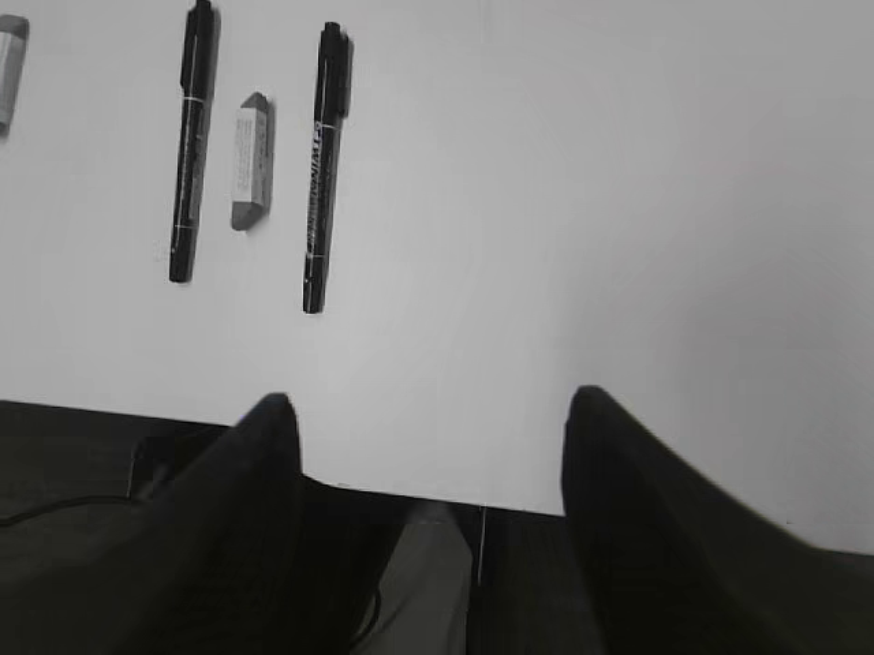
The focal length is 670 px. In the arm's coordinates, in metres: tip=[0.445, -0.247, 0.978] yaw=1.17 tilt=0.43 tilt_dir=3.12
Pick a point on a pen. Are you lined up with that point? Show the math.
Pen: at (186, 235)
Spot straight below the gripper: (494, 342)
Error right in the picture ~ -0.150 m
Error up in the picture ~ 0.052 m
Picture right, in the arm's axes = (cos(yaw), sin(yaw)) = (cos(1.17), sin(1.17)) = (0.390, 0.921)
Picture up, in the arm's axes = (-sin(yaw), cos(yaw)) = (-0.921, 0.390)
Move = error right * picture right + error up * picture up = -0.150 * (0.390, 0.921) + 0.052 * (-0.921, 0.390) = (-0.106, -0.118) m
New position = tip + move = (0.445, -0.247) + (-0.106, -0.118) = (0.339, -0.365) m
Distance to move = sqrt((-0.106)**2 + (-0.118)**2) = 0.159 m
Lined up (within 0.02 m)? 0.159 >= 0.02, so no
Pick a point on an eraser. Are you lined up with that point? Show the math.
Eraser: at (253, 164)
Spot straight below the gripper: (494, 342)
Error right in the picture ~ -0.113 m
Error up in the picture ~ 0.084 m
Picture right, in the arm's axes = (cos(yaw), sin(yaw)) = (cos(1.17), sin(1.17)) = (0.390, 0.921)
Picture up, in the arm's axes = (-sin(yaw), cos(yaw)) = (-0.921, 0.390)
Move = error right * picture right + error up * picture up = -0.113 * (0.390, 0.921) + 0.084 * (-0.921, 0.390) = (-0.121, -0.071) m
New position = tip + move = (0.445, -0.247) + (-0.121, -0.071) = (0.324, -0.318) m
Distance to move = sqrt((-0.121)**2 + (-0.071)**2) = 0.140 m
Lined up (within 0.02 m)? 0.140 >= 0.02, so no
